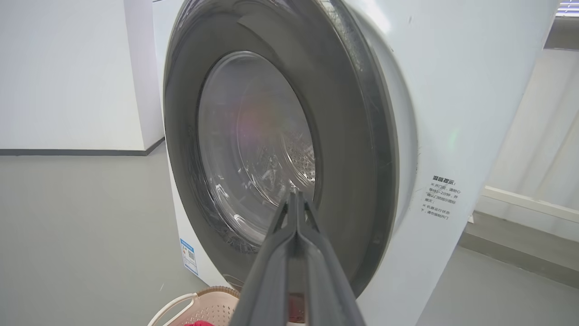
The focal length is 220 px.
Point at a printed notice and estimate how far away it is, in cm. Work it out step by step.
Position in the image: (443, 194)
Endpoints: (435, 216), (447, 178)
Size in pixels = sqrt((447 - 435)^2 + (216 - 178)^2) = 40 px
Real size ≈ 4.7 cm
Distance from the camera = focal length * real size / size in pixels = 220 * 4.7 / 40 = 25.9 cm
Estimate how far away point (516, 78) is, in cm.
18.2
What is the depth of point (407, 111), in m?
0.255
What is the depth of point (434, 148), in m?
0.243
